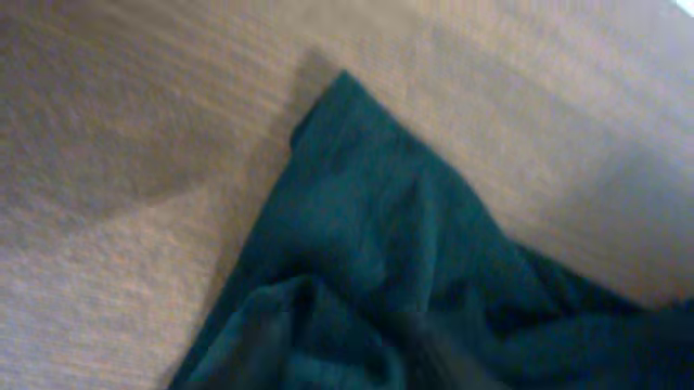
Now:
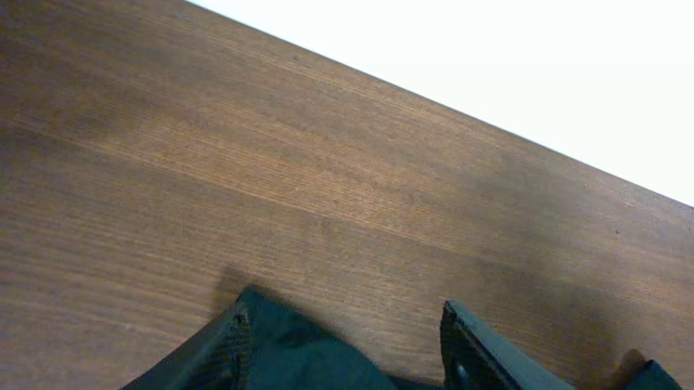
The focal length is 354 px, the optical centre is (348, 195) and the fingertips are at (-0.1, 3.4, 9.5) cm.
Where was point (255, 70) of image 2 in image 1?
out of view
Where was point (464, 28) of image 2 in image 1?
out of view
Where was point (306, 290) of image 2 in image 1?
[407, 110]
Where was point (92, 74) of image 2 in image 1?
out of view
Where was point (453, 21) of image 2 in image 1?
out of view
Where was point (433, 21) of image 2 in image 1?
out of view
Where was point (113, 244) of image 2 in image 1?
out of view
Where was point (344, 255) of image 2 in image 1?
[455, 75]
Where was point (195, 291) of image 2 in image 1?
[271, 70]
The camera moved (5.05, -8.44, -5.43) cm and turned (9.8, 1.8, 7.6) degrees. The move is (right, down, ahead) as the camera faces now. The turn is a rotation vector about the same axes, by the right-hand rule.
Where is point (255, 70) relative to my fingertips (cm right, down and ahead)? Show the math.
In image 1: out of view, so can't triangulate
Estimated depth ≈ 28.8 cm
Right of the camera = (x − centre x) × depth ÷ focal length = (255 − 348) × 28.8 ÷ 354 = -7.6 cm
Down from the camera = (y − centre y) × depth ÷ focal length = (70 − 195) × 28.8 ÷ 354 = -10.2 cm
Offset = (right, down, depth) − fingertips = (-7.6, -10.2, 28.8) − (-0.1, 3.4, 9.5) = (-7.5, -13.6, 19.3) cm
Would the fingertips close on that exact spot? no
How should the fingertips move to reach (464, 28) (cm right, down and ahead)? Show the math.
In image 1: out of view, so can't triangulate
Estimated depth ≈ 28.2 cm
Right of the camera ≈ 9.4 cm
Down from the camera ≈ -13.5 cm
Offset = (right, down, depth) − fingertips = (9.4, -13.5, 28.2) − (-0.1, 3.4, 9.5) = (9.5, -16.9, 18.7) cm
Would the fingertips close on that exact spot? no
